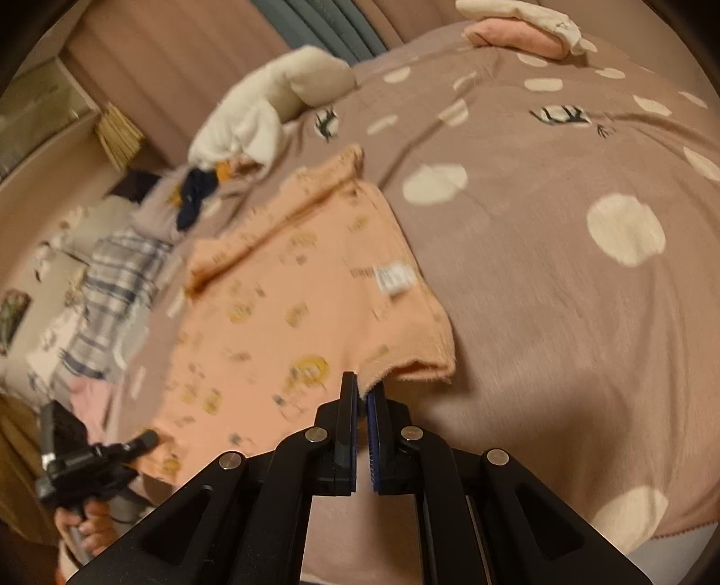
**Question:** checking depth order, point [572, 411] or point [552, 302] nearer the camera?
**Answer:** Point [572, 411].

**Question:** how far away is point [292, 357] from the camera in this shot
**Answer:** 20.0 cm.

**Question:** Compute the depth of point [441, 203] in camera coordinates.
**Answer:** 22.2 cm.

